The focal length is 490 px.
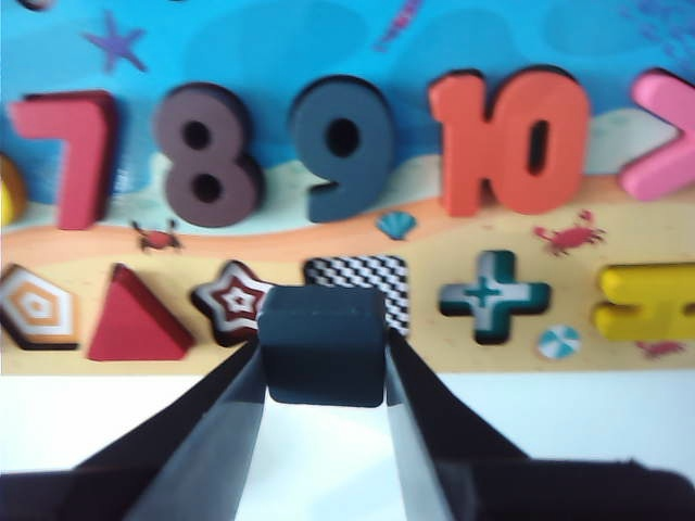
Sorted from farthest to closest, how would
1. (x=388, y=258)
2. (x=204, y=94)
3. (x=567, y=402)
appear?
(x=567, y=402) → (x=388, y=258) → (x=204, y=94)

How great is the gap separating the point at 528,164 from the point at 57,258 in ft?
0.50

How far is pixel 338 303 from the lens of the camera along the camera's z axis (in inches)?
4.50

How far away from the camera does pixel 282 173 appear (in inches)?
5.74

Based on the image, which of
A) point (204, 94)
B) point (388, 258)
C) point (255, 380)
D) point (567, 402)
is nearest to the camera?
point (255, 380)

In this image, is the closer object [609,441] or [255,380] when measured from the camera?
[255,380]

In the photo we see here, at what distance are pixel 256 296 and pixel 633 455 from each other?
0.509ft

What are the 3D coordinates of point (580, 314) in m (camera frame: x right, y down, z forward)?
(0.074, 0.018, 0.162)

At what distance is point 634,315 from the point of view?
0.508 ft

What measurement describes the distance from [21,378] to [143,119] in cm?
11.6

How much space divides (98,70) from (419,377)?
11.9 cm

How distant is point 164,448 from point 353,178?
8.8 centimetres

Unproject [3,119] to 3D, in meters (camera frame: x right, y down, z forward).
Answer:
(-0.102, -0.041, 0.144)

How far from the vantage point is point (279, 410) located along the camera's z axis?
18.8cm

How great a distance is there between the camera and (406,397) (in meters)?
0.09

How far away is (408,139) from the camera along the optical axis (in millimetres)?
140

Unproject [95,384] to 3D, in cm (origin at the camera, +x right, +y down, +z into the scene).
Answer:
(-9.7, 4.7, 18.6)

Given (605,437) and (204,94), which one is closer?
(204,94)

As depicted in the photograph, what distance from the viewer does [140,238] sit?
16.0cm

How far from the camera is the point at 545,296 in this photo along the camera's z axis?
16.0 centimetres

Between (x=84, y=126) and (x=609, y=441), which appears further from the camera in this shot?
(x=609, y=441)

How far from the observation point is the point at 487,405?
187 mm

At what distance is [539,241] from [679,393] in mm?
90
